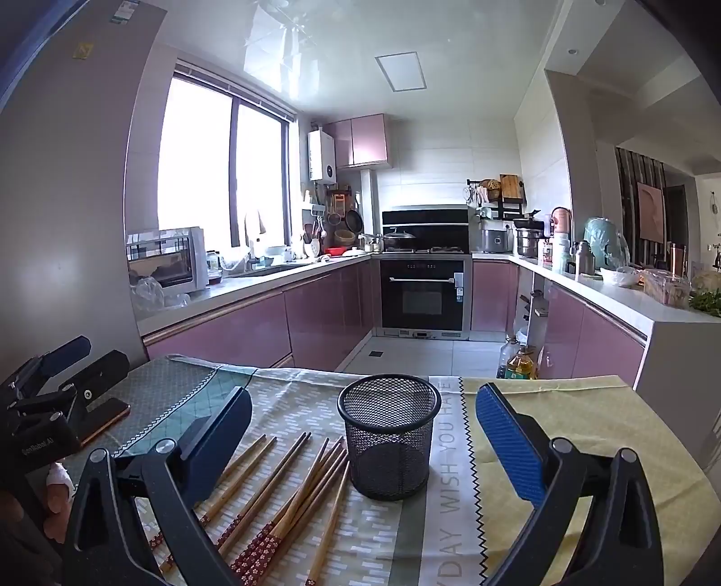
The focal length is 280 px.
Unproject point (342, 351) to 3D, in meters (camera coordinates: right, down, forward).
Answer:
(-0.141, 0.279, 1.959)

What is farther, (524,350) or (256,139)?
(256,139)

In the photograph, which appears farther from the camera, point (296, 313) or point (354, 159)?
point (354, 159)

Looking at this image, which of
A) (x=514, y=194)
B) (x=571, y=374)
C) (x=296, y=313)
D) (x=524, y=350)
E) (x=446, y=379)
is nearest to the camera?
(x=446, y=379)

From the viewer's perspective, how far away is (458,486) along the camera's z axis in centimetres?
22.0

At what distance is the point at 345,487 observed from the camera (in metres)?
0.233

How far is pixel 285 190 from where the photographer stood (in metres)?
2.299

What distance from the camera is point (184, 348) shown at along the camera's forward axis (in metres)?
0.699

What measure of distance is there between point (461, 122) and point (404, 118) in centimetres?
60.6

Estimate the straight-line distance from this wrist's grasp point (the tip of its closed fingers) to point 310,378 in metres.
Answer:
0.319

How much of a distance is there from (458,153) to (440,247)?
1.065 meters

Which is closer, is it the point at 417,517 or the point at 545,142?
the point at 417,517

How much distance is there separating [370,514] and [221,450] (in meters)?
0.194

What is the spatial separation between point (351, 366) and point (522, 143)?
269.3 centimetres

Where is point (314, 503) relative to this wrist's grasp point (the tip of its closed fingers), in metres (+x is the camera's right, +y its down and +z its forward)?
(-0.045, 0.140, 0.079)

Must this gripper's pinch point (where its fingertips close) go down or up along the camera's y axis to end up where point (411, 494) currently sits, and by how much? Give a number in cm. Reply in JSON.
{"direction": "down", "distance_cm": 13.5}

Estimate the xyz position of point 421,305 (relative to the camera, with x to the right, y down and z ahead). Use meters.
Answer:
(0.532, -0.060, 2.442)

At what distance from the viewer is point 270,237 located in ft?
7.245

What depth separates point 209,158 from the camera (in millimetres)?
1402

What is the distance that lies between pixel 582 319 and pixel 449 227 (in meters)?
1.983

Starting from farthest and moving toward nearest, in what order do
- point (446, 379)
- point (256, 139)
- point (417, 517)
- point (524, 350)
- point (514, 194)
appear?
1. point (514, 194)
2. point (256, 139)
3. point (524, 350)
4. point (446, 379)
5. point (417, 517)

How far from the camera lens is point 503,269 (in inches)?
83.21

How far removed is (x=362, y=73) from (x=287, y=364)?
6.933ft

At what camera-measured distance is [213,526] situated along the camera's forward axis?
0.555 ft

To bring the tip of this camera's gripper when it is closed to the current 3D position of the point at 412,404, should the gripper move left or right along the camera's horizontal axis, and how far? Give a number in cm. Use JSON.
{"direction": "right", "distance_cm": 4.6}

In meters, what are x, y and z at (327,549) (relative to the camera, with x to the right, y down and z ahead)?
(-0.028, 0.194, 0.163)

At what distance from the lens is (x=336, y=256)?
245.4 centimetres
